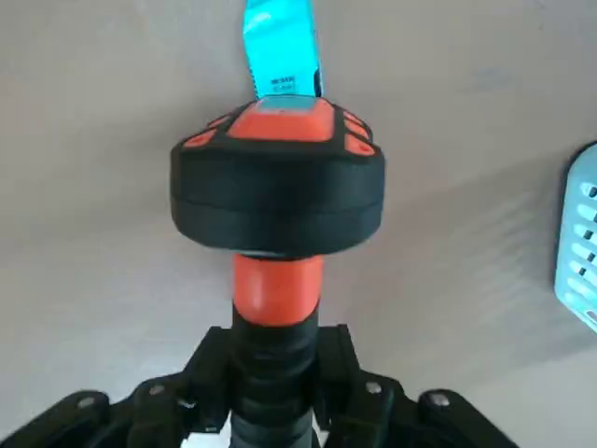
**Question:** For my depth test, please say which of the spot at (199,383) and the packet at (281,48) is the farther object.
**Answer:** packet at (281,48)

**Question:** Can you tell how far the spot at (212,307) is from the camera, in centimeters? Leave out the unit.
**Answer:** 29.0

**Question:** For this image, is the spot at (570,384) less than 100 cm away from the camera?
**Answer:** Yes.

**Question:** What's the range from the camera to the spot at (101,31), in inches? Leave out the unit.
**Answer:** 7.8

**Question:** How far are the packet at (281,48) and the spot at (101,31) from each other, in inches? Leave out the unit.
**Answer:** 4.1

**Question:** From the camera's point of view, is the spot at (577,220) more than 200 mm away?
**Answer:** Yes.

